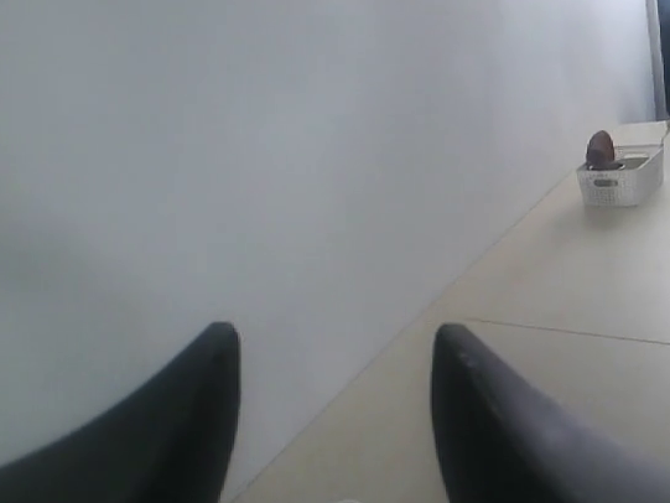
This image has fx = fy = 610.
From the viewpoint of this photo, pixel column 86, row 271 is 60.0 centimeters away.
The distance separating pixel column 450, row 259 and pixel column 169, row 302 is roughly 56.2 centimeters.
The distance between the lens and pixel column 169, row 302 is 67.1 centimeters.
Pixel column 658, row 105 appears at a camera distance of 173.8 centimeters.
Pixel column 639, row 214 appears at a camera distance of 119.1 centimeters.
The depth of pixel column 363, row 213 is 89.1 centimeters.
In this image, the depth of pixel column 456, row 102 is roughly 103.4 centimeters.
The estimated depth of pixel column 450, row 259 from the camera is 107.8 centimeters.
